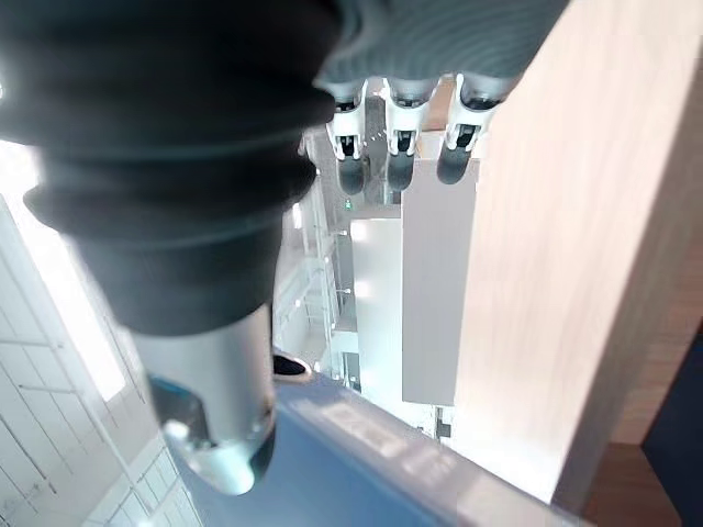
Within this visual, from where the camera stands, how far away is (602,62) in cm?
19.3

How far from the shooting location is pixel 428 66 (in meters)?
0.085

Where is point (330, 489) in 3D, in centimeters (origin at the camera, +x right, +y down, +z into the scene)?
(-0.2, 8.3, 13.8)

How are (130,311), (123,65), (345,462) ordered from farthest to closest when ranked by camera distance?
(345,462)
(130,311)
(123,65)

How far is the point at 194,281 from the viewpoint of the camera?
0.063m

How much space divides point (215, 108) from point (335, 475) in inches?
5.16

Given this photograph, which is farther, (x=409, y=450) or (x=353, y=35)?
(x=409, y=450)

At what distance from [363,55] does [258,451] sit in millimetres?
99

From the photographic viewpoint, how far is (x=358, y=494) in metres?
0.128

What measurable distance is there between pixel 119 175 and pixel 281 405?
0.374 feet

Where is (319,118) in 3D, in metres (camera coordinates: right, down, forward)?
(-0.003, -0.029, 0.062)

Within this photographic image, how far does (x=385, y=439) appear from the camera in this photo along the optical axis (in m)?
0.136

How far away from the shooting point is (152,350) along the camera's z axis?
0.073 m

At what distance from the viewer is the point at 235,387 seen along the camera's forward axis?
0.258 feet

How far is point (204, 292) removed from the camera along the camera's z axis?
0.214 feet

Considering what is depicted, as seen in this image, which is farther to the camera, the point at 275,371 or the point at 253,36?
the point at 275,371

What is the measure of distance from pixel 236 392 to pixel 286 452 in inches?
3.29

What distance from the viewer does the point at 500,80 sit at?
0.098 metres

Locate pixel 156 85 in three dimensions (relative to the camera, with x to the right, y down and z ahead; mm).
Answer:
(-24, -26, 46)

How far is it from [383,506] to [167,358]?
96 mm

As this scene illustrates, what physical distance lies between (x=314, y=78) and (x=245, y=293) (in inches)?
1.65

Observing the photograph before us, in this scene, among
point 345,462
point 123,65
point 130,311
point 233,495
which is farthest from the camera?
point 233,495

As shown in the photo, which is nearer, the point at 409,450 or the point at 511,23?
the point at 511,23
